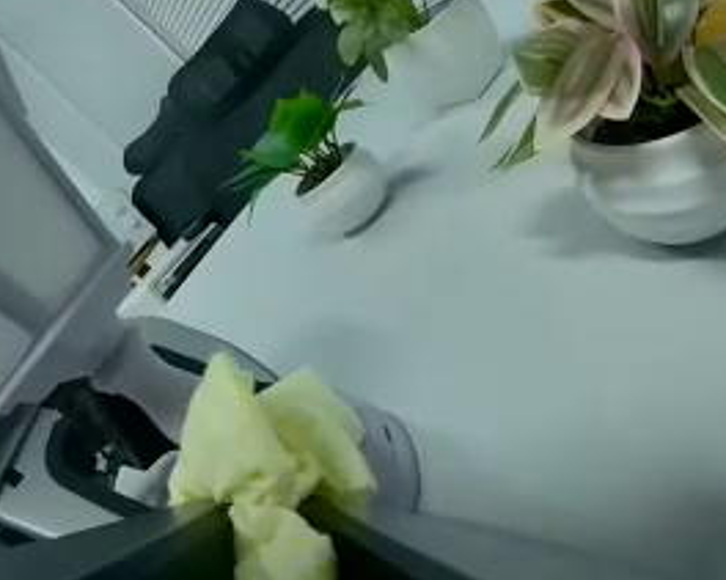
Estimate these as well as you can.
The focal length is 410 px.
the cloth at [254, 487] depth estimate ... 9.5 cm.
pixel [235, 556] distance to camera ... 8.9 cm.
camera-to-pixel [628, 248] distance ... 13.9 cm.
